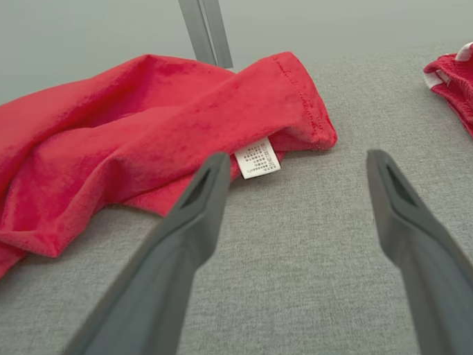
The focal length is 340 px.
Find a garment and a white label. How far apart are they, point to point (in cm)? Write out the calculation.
Garment: at (102, 141), depth ≈ 22.9 cm
White label: at (255, 157), depth ≈ 23.3 cm
Offset in the image plane ≈ 10.4 cm
Depth offset = 23.3 - 22.9 = 0.4 cm
Distance = √(offset in the image plane² + depth offset²) = √(10.4² + 0.4²) = 10.4 cm
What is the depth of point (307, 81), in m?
0.268
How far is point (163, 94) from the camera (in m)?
0.320
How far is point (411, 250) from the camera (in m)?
0.075
